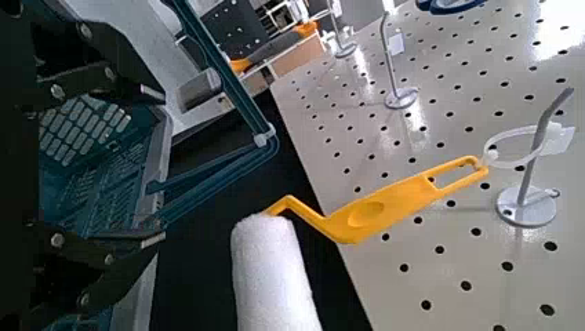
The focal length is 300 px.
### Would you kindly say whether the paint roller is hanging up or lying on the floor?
The paint roller is hanging up by a loop at the end of its handle.

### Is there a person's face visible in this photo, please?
No, there isn't.

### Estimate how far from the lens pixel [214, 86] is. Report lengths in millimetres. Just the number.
438

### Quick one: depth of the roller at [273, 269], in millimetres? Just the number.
162

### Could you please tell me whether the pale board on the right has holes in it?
Yes, it does.

